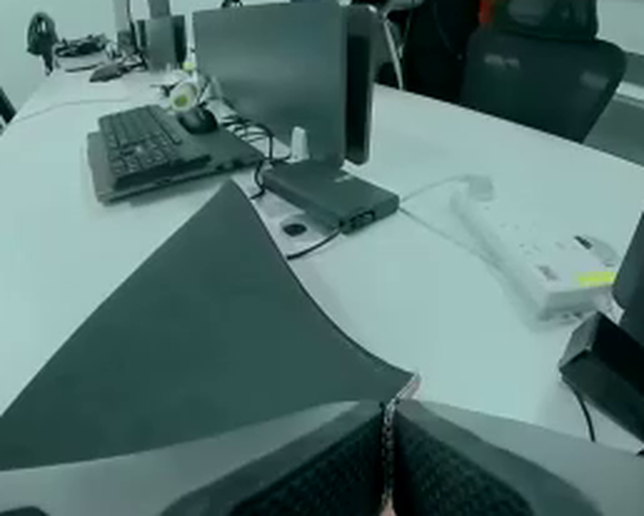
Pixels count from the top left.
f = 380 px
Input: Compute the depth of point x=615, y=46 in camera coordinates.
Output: about 64.6 cm
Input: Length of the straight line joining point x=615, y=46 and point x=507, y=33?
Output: about 31.9 cm
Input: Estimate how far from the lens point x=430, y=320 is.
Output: about 31.3 cm
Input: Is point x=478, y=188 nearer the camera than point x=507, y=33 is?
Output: yes
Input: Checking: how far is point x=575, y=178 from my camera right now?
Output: about 55.6 cm
